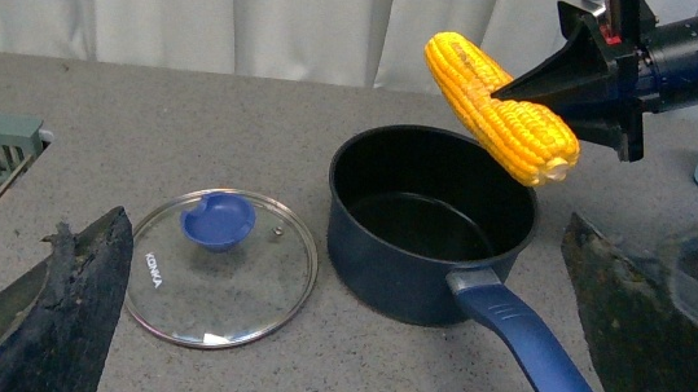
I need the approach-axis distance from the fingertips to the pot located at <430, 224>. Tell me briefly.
Something like 307 mm.

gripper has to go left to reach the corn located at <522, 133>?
Nope.

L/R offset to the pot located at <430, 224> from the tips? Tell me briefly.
Roughly 120 mm right.

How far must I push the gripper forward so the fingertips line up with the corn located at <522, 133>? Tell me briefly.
About 199 mm along the axis.

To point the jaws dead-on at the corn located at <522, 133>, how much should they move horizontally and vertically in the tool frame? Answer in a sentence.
You'd move 132 mm right and 95 mm down.

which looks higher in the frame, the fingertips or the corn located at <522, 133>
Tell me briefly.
In the frame, the corn located at <522, 133> appears higher than the fingertips.

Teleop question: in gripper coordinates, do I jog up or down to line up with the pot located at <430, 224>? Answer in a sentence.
It's down in the gripper's frame.

